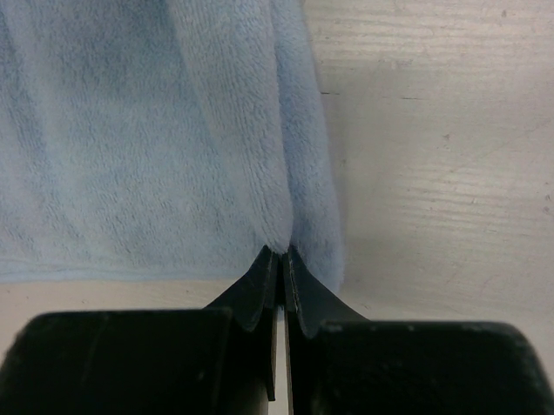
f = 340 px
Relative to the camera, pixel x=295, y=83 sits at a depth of 132 mm.
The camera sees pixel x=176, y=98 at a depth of 144 mm.
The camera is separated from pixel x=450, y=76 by 122 mm.
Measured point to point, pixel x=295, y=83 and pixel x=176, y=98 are 51 mm apart.
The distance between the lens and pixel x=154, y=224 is 166 mm.
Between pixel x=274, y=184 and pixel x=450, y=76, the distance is 76 mm.
